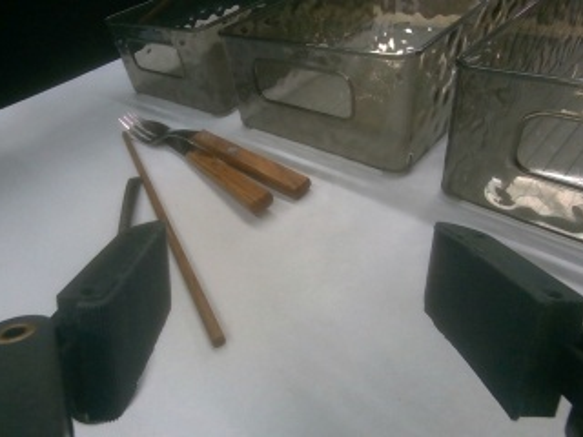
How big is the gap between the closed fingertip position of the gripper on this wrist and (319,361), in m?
0.079

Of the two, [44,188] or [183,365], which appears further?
[44,188]

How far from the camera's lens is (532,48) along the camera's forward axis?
25.8 cm

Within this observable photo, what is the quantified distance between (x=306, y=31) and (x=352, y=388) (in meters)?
0.316

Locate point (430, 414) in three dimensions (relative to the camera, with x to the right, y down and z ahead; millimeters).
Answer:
(51, 72, 149)

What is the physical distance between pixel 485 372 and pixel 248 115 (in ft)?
0.896

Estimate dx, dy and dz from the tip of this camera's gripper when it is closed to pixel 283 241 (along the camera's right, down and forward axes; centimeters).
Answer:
(-0.5, 0.6, 11.3)

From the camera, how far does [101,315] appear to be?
2.42 inches

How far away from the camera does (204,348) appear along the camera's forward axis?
18.0 cm

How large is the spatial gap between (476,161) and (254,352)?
14.6 cm

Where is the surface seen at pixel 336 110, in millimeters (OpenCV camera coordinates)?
(28, -69, 257)

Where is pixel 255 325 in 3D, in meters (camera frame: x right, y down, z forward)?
(-0.017, 0.050, 0.186)

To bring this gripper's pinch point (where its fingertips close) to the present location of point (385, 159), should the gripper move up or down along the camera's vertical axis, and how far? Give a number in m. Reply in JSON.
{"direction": "up", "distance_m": 0.043}

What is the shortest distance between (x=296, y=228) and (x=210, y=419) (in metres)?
0.112

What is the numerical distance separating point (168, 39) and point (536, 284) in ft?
1.105

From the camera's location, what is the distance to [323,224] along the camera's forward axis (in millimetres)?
232

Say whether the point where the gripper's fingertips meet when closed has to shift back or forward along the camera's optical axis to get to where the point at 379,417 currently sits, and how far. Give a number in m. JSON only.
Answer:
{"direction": "forward", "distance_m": 0.037}

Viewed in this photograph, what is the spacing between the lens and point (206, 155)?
0.282 m

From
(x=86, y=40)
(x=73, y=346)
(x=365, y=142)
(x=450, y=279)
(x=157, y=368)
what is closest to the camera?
(x=73, y=346)

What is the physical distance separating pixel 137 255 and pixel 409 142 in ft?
0.653

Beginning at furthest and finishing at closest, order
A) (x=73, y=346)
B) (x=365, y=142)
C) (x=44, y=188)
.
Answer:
(x=44, y=188), (x=365, y=142), (x=73, y=346)

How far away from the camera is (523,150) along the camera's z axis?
0.621 feet

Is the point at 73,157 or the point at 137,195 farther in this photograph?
the point at 73,157

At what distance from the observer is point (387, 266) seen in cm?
20.3

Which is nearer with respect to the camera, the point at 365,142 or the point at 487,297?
the point at 487,297

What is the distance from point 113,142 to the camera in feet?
1.127

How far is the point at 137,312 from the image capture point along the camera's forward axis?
0.246ft
